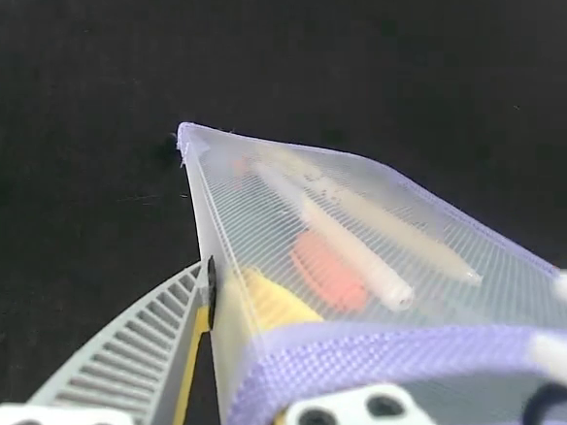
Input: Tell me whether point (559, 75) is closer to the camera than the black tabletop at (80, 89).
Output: no
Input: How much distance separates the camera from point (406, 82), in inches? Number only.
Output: 13.4
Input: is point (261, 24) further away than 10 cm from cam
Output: yes
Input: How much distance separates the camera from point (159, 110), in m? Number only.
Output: 0.309
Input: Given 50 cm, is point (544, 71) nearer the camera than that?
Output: yes
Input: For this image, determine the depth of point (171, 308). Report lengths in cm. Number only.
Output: 11.2
